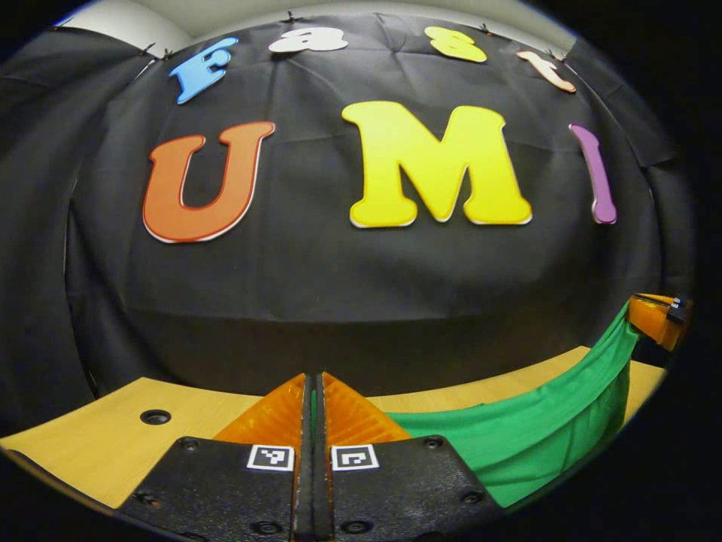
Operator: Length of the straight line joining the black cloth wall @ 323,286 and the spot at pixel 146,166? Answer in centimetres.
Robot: around 49.5 cm
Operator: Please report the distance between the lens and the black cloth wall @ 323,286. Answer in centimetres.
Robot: around 32.6 cm
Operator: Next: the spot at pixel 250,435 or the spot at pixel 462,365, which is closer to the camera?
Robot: the spot at pixel 250,435
